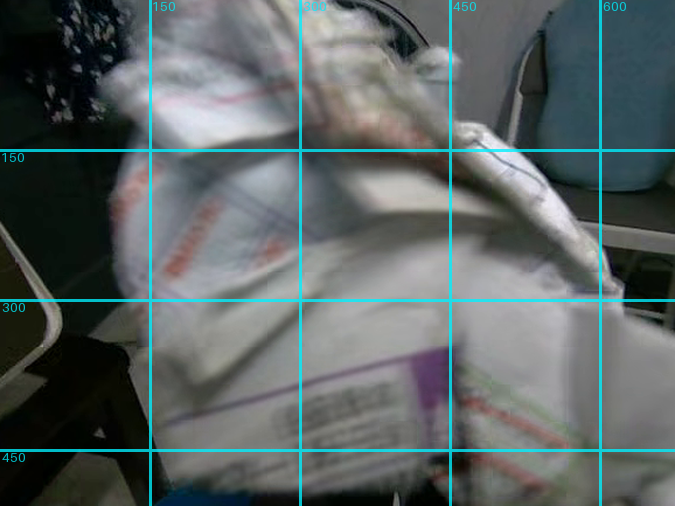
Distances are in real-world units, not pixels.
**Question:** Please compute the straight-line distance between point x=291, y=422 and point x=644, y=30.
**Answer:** around 118.0 cm

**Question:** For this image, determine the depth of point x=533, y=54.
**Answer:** around 103.3 cm

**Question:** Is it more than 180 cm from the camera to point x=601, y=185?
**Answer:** no

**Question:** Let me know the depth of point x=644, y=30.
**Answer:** around 93.7 cm

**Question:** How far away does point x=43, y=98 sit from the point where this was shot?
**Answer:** around 92.6 cm

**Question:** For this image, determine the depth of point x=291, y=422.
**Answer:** around 5.5 cm

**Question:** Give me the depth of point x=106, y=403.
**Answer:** around 54.1 cm

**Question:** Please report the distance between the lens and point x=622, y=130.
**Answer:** around 95.7 cm

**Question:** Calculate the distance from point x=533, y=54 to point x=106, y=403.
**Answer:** around 105.2 cm

